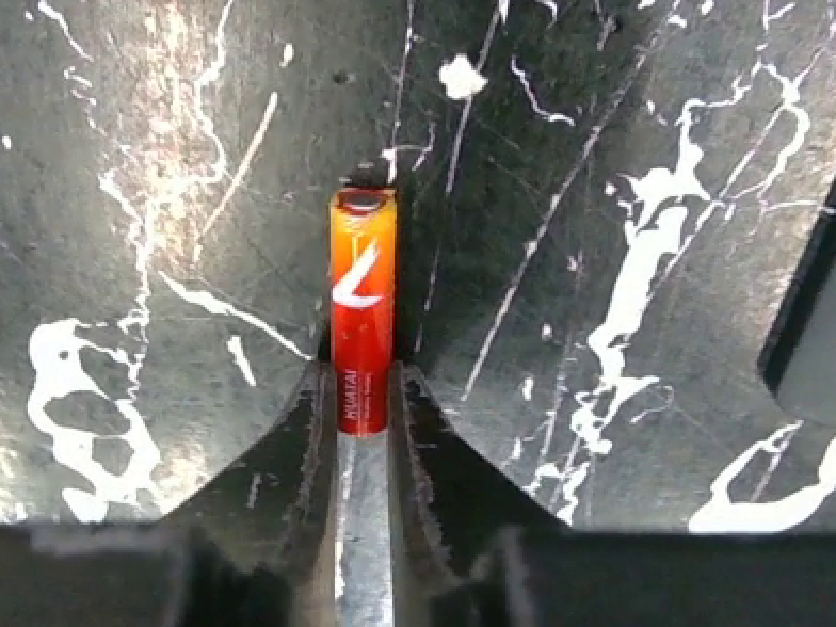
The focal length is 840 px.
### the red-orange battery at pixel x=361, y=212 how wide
It's about 1.0 cm across.

